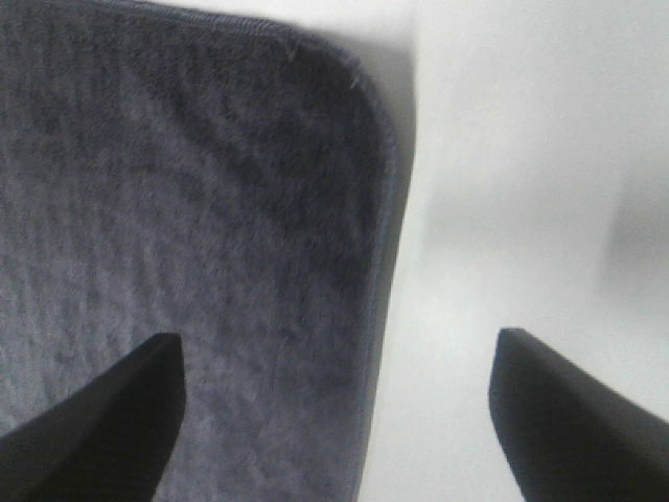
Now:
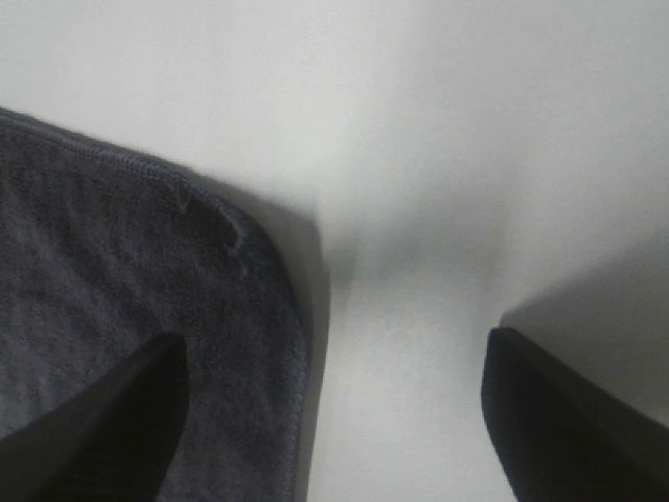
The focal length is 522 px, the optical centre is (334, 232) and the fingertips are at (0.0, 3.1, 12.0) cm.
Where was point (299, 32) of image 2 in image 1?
out of view
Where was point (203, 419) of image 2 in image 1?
[296, 258]
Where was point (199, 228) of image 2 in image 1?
[305, 72]
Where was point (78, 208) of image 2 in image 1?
[192, 77]
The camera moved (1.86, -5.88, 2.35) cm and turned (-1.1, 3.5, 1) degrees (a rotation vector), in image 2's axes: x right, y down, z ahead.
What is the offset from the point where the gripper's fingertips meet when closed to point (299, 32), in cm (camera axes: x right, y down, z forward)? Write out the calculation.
In image 1: out of view, so can't triangulate
Depth ~ 13.4 cm
Right of the camera = (x - centre x) * depth / focal length = (299 - 334) * 13.4 / 522 = -0.9 cm
Down from the camera = (y - centre y) * depth / focal length = (32 - 232) * 13.4 / 522 = -5.1 cm
From the fingertips = (right, down, depth) - fingertips = (-0.9, -5.1, 13.4) - (0.0, 3.1, 12.0) = (-0.9, -8.2, 1.4) cm
Between the fingers? no
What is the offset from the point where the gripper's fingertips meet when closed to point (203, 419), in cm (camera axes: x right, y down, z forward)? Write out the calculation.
In image 1: (296, 258)
Lens distortion: small
Corrected for the turn = (296, 258) rotated by (1.1, -3.5, -1) degrees = (264, 249)
Parallax in y = 249 - 419 = -170 px
Pixels from centre = 249 - 232 = 17 px
Depth = (focal length * move down - pixels from centre * move ahead) / parallax = (522 * (-5.88) - 17 * 2.35) / (-170) = (-3069.36 - 39.95) / (-170) = -3109.31 / (-170) = 18.3 cm
Right of the camera = (x - centre x) * depth / focal length = (203 - 334) * 18.3 / 522 = -4.6 cm
Down from the camera = (y - centre y) * depth / focal length = (419 - 232) * 18.3 / 522 = 6.6 cm
From the fingertips = (right, down, depth) - fingertips = (-4.6, 6.6, 18.3) - (0.0, 3.1, 12.0) = (-4.6, 3.5, 6.3) cm
Between the fingers? no
